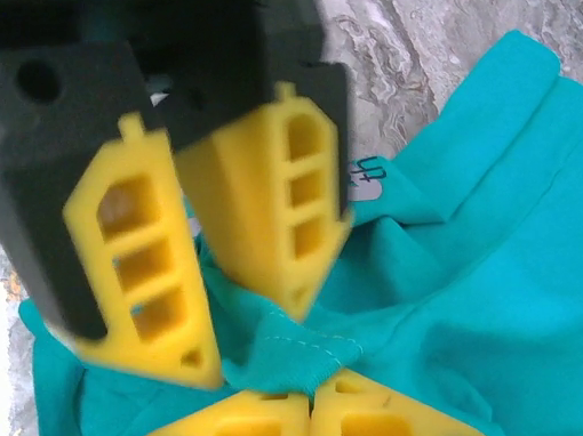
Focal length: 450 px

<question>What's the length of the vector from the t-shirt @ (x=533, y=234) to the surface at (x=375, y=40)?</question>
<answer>20.7 centimetres</answer>
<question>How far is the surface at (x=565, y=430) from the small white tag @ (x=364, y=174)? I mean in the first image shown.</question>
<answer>17.8 centimetres</answer>
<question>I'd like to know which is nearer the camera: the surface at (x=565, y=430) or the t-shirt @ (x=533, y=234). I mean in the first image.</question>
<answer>The surface at (x=565, y=430)</answer>
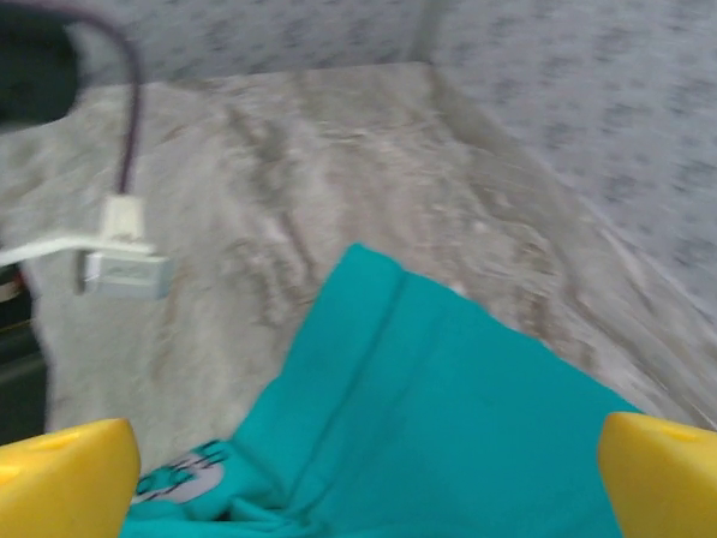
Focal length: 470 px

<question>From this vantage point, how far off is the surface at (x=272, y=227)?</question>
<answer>47.6 centimetres</answer>
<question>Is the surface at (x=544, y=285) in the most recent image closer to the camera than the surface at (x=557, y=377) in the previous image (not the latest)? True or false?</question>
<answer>False</answer>
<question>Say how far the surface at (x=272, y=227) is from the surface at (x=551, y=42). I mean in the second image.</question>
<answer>46.0 centimetres</answer>
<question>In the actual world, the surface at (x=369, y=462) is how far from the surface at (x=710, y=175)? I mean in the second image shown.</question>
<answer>47.5 centimetres</answer>
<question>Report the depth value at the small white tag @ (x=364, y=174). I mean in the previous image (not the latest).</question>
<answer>25.9 centimetres</answer>
